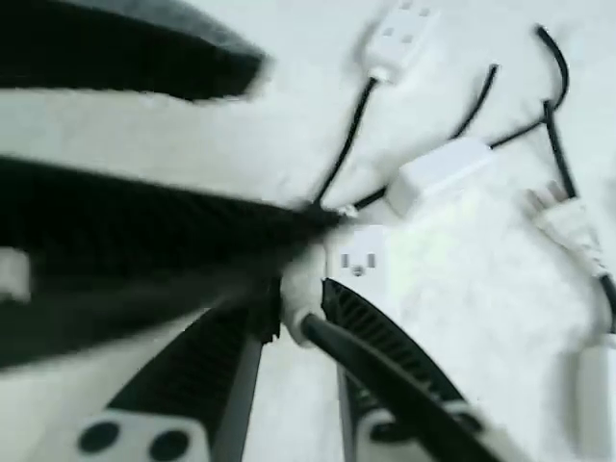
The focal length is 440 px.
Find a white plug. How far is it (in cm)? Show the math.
Pixel: (397, 40)
Opposite edges: (379, 24), (418, 50)
Size in pixels = √((418 - 379)² + (50 - 24)²) = 47 px
Physical size ≈ 3.1 cm
Depth = focal length × physical size / size in pixels = 440 × 3.1 / 47 = 29.0 cm
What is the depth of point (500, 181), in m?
0.236
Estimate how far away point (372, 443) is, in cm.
7.4
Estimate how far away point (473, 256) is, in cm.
22.1
